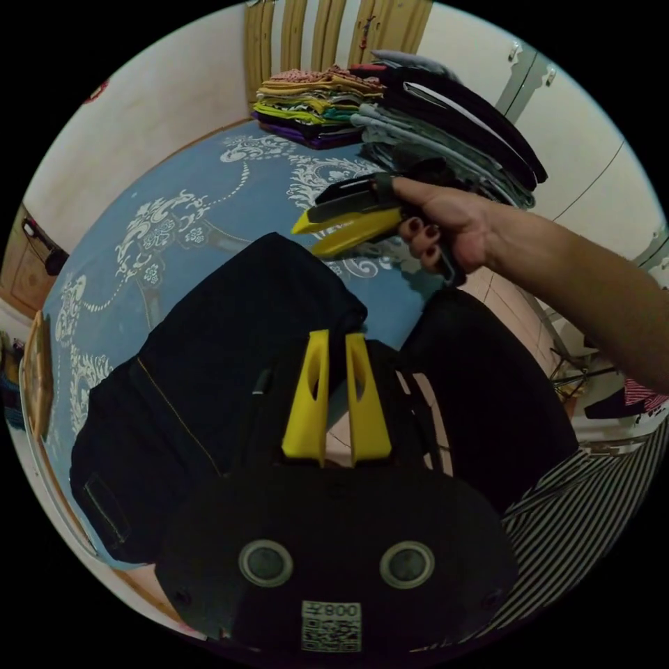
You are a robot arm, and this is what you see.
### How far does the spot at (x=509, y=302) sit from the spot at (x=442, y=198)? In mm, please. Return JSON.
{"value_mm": 1261}

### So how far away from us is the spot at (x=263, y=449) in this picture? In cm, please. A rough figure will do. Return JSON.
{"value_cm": 6}

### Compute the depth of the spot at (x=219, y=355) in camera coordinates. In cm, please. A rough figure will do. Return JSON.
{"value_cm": 20}

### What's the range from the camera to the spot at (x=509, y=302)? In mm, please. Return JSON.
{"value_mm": 926}

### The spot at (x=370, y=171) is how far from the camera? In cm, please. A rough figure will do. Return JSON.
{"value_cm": 34}

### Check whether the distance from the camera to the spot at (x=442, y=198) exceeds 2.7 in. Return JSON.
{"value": true}

